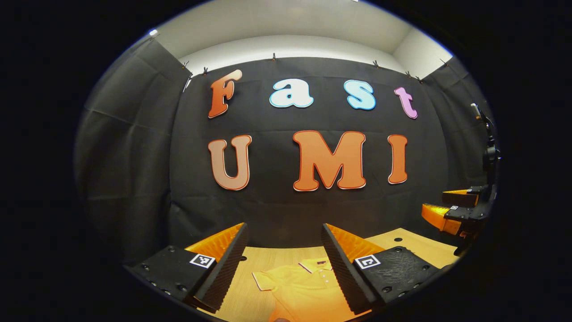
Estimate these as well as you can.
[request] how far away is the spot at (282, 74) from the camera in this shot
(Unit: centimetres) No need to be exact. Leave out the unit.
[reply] 75
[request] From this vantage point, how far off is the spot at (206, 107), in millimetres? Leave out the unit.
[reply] 750
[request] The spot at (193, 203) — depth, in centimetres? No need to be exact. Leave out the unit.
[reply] 71
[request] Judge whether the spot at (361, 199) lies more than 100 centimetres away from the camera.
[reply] no
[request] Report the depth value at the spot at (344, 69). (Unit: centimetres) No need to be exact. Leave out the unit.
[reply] 75
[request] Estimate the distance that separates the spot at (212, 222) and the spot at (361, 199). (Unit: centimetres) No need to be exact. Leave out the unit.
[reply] 88
